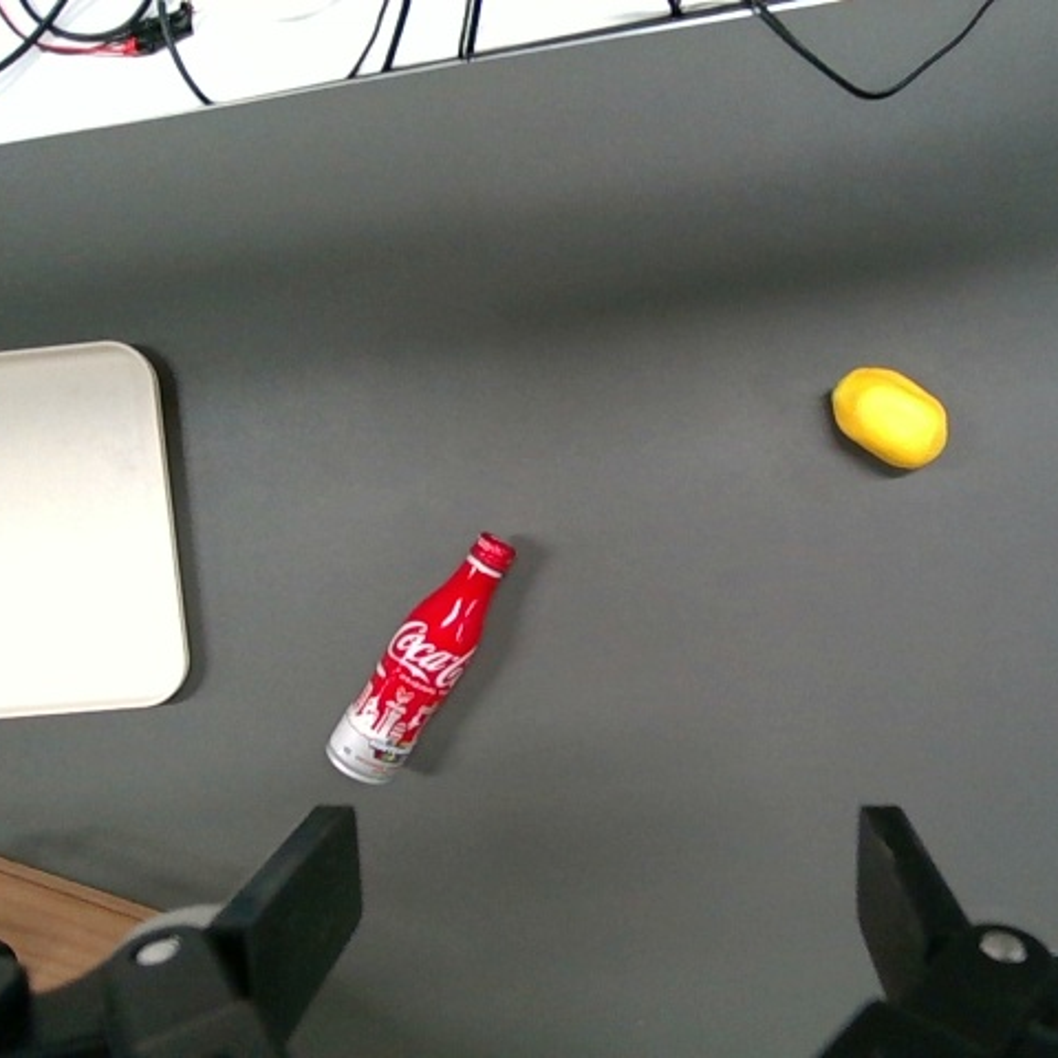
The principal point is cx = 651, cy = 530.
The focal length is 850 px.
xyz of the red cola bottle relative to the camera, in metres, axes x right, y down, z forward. (-0.152, 0.091, 0.572)
